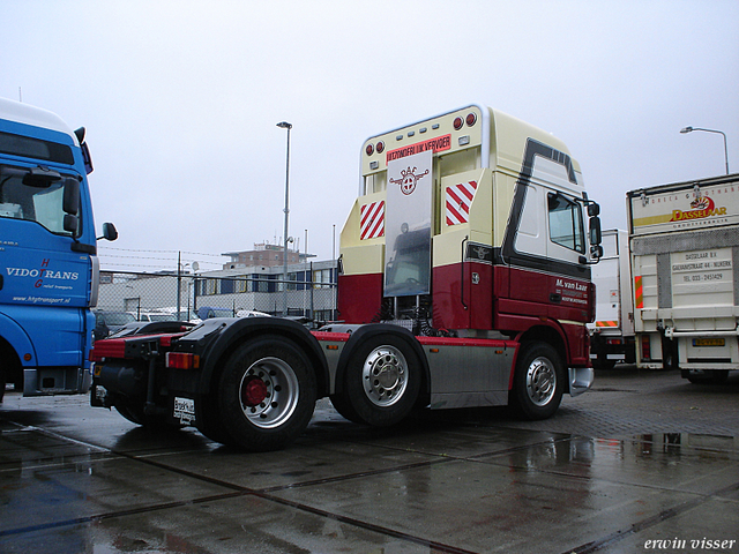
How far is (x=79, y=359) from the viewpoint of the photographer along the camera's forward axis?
6.95 m

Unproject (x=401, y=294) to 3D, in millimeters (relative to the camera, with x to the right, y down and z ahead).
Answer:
(390, 220, 8047)

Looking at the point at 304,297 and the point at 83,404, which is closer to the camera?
the point at 83,404

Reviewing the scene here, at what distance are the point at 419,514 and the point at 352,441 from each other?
107 inches

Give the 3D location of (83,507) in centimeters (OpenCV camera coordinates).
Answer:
(-166, 134, 380)

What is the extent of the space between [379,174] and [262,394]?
4244mm

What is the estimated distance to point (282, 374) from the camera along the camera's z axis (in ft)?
18.6

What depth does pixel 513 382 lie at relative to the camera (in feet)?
25.5

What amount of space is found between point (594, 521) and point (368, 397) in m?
2.96

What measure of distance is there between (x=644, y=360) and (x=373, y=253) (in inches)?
248

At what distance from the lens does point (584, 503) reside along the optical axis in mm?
3992

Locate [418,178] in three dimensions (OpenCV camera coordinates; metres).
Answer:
(0.60, -1.22, 8.07)

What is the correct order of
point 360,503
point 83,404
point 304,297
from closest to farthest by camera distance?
point 360,503, point 83,404, point 304,297

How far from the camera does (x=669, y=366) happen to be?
11766mm

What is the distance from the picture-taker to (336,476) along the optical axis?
4746mm

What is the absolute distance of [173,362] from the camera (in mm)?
5395

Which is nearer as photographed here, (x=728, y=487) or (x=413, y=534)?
(x=413, y=534)

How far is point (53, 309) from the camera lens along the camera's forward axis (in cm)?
686

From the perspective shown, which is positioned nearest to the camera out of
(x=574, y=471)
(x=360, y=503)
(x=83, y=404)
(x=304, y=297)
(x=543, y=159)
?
(x=360, y=503)

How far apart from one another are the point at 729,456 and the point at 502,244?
318 cm

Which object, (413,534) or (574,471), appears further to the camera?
(574,471)

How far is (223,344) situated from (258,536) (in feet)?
7.08

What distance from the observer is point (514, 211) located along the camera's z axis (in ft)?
25.7
